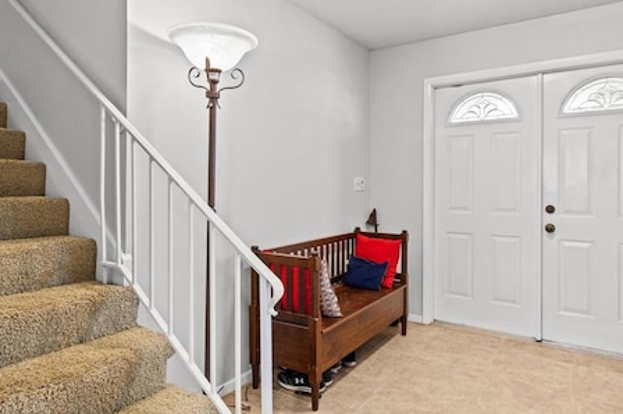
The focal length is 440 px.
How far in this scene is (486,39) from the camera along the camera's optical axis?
3.47 m

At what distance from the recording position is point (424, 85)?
374cm

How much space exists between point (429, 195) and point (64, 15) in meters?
2.90

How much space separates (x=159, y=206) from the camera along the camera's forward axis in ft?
7.00

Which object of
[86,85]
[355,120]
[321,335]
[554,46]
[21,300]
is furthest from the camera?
[355,120]

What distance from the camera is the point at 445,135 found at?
373 cm

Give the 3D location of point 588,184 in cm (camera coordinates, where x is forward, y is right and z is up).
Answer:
(318, 203, 17)

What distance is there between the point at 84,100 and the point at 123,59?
12.8 inches

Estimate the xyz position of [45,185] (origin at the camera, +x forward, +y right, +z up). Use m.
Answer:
(2.34, -1.44, 0.12)

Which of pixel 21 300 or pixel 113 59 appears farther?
pixel 113 59

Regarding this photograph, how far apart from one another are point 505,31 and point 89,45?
297 cm

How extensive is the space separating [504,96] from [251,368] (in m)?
2.80

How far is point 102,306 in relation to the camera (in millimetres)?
1790

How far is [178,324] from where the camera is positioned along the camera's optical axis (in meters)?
2.20

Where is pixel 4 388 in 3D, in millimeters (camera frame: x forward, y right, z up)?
(1330, -923, -545)

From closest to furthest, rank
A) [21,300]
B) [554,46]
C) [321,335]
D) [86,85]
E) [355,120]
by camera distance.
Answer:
1. [21,300]
2. [86,85]
3. [321,335]
4. [554,46]
5. [355,120]

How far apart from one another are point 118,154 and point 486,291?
9.83 feet

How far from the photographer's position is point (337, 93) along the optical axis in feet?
11.6

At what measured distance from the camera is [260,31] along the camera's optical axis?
9.04 ft

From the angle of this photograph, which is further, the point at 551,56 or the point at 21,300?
the point at 551,56

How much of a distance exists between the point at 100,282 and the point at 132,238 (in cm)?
31

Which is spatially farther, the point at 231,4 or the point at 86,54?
the point at 231,4

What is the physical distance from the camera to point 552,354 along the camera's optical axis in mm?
3119
